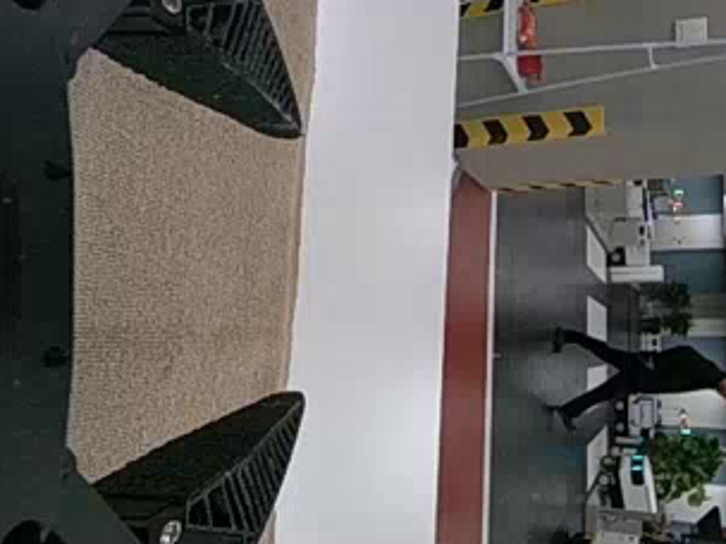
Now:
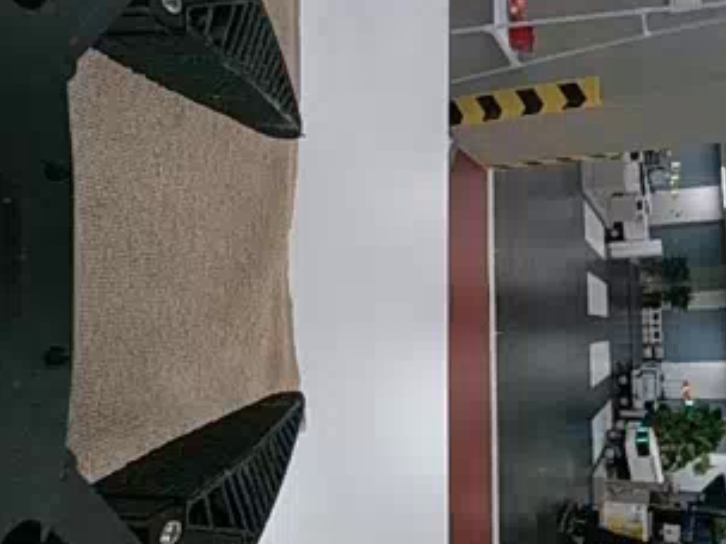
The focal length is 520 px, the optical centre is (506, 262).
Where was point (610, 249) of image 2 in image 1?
[611, 273]
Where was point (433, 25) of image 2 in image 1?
[441, 63]
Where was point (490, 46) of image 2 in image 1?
[499, 73]
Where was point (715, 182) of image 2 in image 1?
[718, 210]
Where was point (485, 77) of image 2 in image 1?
[493, 102]
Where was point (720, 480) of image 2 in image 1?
[714, 513]
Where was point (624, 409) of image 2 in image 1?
[620, 435]
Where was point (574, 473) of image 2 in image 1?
[567, 500]
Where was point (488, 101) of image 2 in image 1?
[494, 125]
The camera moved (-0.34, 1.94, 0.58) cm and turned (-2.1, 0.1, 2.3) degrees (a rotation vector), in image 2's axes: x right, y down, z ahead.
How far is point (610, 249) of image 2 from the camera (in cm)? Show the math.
In image 1: (611, 273)
Lens distortion: small
With the camera's turn undone = (611, 273) rotated by (2.1, -0.1, -2.3) degrees = (610, 250)
Parallax in y = 250 - 249 = 1 px, too small to triangulate
Estimated depth ≈ 906.3 cm
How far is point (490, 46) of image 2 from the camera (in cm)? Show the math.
In image 1: (499, 73)
Lens distortion: small
With the camera's turn undone = (499, 73) rotated by (2.1, -0.1, -2.3) degrees = (490, 52)
Parallax in y = 52 - 46 = 6 px, too small to triangulate
Estimated depth ≈ 232.1 cm
